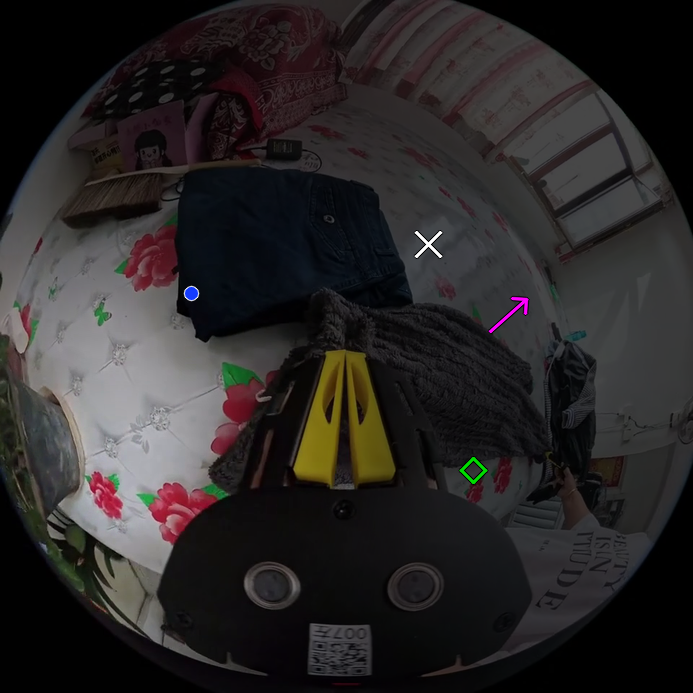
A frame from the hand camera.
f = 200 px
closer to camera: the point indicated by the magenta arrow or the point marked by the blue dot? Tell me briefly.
That would be the point marked by the blue dot.
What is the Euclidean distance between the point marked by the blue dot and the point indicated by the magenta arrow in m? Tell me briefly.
Just about 1.451 metres.
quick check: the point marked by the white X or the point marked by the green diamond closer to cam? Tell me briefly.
The point marked by the green diamond, by the look of it.
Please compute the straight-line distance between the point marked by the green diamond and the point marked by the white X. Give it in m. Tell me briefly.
Estimated: 0.689 metres.
